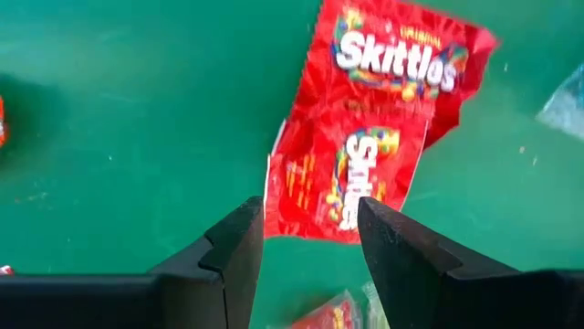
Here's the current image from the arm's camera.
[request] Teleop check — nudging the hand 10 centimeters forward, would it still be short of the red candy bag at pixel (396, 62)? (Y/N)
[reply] N
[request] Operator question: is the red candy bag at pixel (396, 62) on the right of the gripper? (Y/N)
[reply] Y
